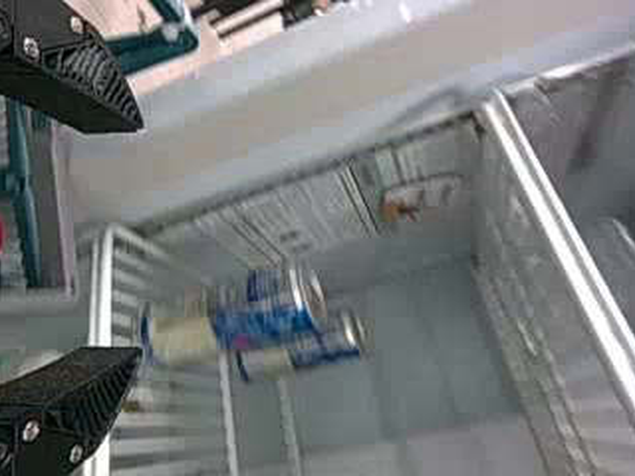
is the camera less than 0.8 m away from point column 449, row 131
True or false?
True

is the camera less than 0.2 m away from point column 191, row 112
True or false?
False

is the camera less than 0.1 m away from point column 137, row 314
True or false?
False

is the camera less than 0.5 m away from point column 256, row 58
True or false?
True

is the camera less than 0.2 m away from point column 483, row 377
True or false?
False

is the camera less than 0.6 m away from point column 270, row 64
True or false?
True

